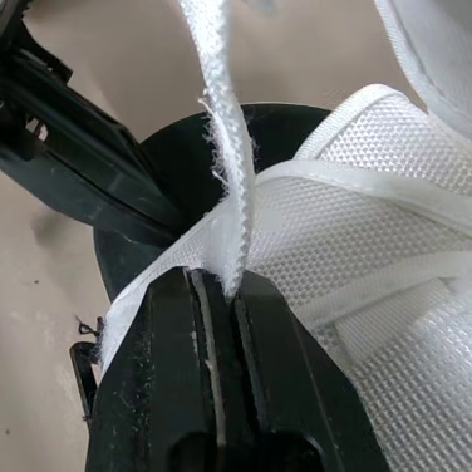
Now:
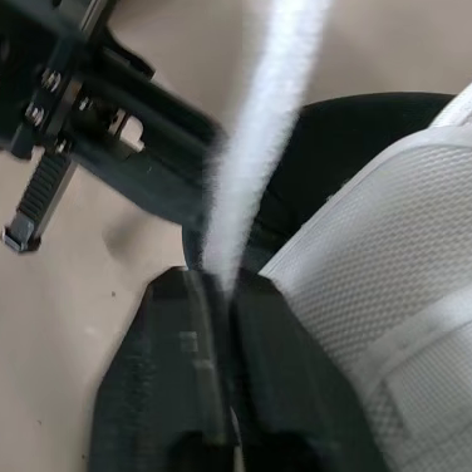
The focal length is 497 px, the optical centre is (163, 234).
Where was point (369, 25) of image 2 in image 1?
[278, 30]
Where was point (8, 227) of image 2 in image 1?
out of view
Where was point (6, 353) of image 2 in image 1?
out of view
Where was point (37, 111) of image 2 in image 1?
out of view
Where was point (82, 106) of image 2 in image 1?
out of view
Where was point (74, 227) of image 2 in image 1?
[4, 215]
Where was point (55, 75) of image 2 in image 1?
out of view
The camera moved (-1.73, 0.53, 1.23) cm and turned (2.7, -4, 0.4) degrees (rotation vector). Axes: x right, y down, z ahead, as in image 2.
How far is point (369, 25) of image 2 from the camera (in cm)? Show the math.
Match in image 1: (278, 30)
Lens distortion: small
Corrected for the turn = (278, 30) rotated by (-2.7, 4, -0.4) degrees = (311, 52)
Parallax in x = 311 - 369 = -58 px
Pixels from centre = 311 - 163 = 148 px
Depth = (focal length × move right - pixels from centre × move ahead) / parallax = (497 × (-1.73) - 148 × 1.23) / (-58) = (-859.81 - 182.04) / (-58) = -1041.85 / (-58) = 18.0 cm
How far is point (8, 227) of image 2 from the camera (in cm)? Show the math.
Match in image 1: out of view, so can't triangulate
Depth ≈ 17.8 cm
